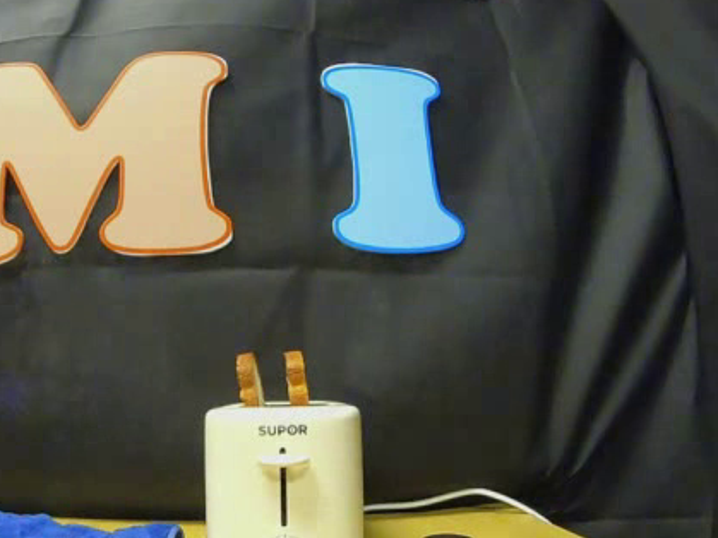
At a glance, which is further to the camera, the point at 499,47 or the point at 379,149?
the point at 499,47

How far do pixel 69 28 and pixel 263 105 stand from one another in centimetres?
33.2

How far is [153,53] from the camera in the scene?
69.6 cm

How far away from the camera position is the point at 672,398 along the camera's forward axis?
2.195 feet

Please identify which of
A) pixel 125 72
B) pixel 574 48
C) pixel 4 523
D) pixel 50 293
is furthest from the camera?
pixel 574 48

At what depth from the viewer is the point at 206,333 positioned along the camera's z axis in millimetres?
645

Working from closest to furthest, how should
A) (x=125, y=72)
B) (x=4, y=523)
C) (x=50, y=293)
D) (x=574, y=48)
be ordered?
(x=4, y=523) < (x=50, y=293) < (x=125, y=72) < (x=574, y=48)

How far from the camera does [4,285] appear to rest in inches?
23.03

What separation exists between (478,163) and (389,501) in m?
0.533

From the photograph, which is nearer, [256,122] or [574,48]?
[256,122]

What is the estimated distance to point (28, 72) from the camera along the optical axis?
2.069ft

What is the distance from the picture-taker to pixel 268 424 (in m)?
0.410

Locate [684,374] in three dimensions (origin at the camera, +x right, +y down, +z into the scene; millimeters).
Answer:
(463, 135, 670)

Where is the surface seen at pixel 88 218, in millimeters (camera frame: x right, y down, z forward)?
(-328, -84, 626)

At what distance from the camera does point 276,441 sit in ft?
1.331

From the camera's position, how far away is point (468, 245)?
726 mm

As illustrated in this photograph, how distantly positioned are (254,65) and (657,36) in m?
0.678

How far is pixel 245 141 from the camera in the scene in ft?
2.293

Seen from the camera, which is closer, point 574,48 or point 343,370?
point 343,370

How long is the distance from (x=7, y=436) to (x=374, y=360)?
1.591 feet

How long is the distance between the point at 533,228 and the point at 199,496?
0.601 metres

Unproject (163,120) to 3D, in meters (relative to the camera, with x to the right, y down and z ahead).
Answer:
(-0.242, -0.231, 0.673)

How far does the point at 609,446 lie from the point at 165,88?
0.814 m
